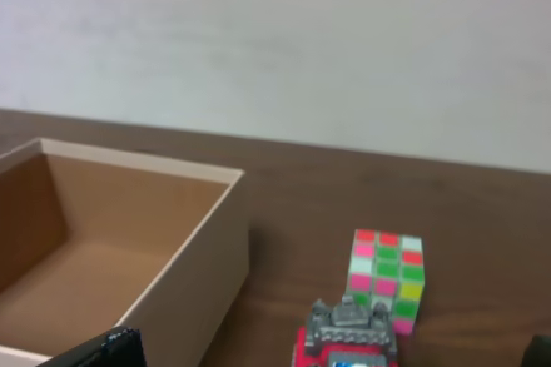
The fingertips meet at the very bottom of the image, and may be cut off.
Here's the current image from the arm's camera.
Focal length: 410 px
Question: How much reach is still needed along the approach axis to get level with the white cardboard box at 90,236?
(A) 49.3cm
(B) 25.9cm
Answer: B

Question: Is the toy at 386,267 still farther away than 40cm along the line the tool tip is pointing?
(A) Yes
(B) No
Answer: B

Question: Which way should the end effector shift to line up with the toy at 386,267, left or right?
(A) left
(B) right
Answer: B

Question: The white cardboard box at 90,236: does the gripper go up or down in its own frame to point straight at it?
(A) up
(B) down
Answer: B

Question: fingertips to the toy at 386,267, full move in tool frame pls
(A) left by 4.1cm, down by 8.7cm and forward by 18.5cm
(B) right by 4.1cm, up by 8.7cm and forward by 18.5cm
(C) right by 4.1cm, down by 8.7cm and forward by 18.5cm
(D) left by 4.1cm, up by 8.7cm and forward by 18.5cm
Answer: C

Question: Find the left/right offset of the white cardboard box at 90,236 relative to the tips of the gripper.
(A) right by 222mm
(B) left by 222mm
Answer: B

